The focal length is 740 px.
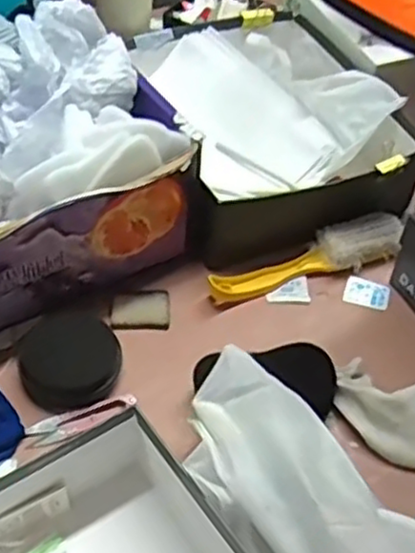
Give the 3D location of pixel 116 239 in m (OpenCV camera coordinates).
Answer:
(-0.087, -0.034, 0.701)

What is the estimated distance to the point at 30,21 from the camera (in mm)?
686

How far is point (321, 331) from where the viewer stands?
2.403 feet

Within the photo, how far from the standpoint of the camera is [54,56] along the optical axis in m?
0.688

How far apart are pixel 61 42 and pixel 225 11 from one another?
339 mm

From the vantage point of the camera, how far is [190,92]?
90.8 centimetres

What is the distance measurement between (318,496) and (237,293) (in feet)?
0.933

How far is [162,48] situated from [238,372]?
0.478m

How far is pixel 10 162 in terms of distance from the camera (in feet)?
2.115

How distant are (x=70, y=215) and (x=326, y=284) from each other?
0.924 ft

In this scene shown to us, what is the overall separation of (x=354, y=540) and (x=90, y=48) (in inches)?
19.85

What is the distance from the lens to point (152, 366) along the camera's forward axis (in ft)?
2.247

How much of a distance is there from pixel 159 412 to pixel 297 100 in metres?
0.414

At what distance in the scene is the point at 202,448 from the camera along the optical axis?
562 mm

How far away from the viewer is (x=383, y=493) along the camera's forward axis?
2.038 ft

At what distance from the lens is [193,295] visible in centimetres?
75.0

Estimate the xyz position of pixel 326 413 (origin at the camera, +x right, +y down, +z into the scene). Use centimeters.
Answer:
(10.8, 12.5, 66.9)

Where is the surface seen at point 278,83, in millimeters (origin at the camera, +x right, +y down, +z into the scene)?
(82, -225, 886)
